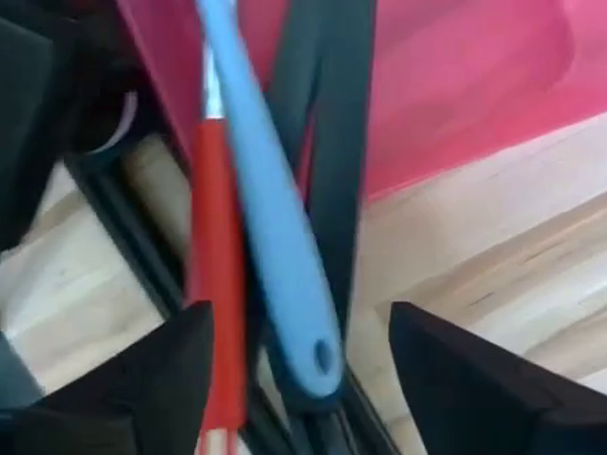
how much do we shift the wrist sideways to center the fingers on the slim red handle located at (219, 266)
Looks like 2.6 centimeters left.
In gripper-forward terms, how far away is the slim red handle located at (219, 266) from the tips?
Approx. 5.0 centimeters.
